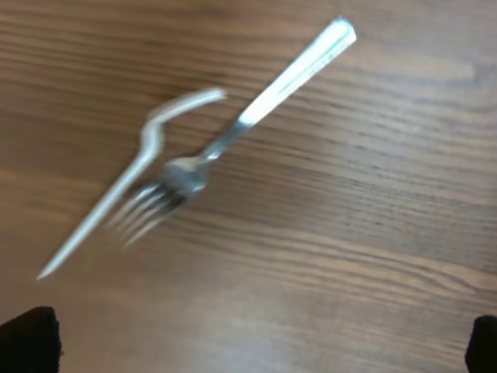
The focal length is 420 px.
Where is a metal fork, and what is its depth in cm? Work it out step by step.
Position in the image: (162, 197)
Opposite edges: (118, 233), (353, 32)
Span in the image = sqrt((353 - 118)^2 + (233 - 32)^2) = 309 px
Physical span ≈ 19.2 cm
Distance = focal length * physical span / span in the image = 420 * 19.2 / 309 = 26.1 cm
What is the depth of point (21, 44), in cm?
25.2
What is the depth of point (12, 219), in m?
0.273
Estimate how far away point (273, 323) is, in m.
0.282
